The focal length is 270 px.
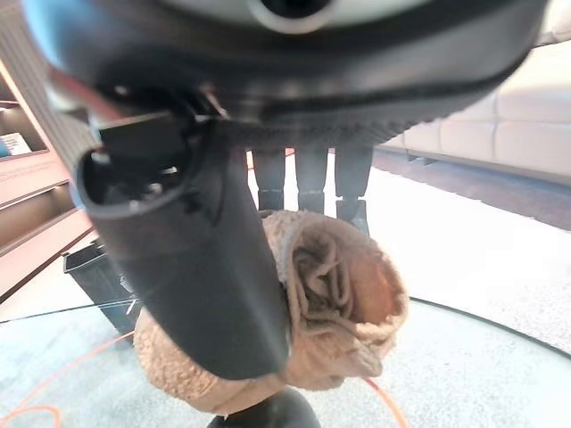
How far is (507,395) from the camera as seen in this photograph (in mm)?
163

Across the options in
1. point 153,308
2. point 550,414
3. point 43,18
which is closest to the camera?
point 43,18

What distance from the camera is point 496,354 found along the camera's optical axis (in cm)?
19.4

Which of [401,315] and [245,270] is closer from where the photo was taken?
[245,270]

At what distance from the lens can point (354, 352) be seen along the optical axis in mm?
79

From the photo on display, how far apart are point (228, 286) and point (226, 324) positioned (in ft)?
0.037

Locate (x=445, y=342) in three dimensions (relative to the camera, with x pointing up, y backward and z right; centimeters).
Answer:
(-9.5, -21.5, 12.9)

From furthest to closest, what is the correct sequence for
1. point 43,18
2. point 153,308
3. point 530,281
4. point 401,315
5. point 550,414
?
1. point 530,281
2. point 550,414
3. point 401,315
4. point 153,308
5. point 43,18

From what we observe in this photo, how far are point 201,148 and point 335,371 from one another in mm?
74

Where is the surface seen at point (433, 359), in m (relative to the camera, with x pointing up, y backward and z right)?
(-0.100, -0.198, 0.109)

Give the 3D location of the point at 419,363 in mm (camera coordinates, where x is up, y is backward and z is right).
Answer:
(-102, -198, 99)

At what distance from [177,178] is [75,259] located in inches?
36.93

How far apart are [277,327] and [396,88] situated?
2.43 inches

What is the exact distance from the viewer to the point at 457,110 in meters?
0.055

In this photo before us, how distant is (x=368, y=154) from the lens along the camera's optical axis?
10.8 centimetres

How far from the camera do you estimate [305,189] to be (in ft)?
0.419

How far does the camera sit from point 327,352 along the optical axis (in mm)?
80

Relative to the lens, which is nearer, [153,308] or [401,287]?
[153,308]

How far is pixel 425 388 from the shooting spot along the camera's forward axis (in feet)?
0.587

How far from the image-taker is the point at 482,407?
6.28 inches

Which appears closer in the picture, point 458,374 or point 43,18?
point 43,18

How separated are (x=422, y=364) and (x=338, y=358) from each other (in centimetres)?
15.7
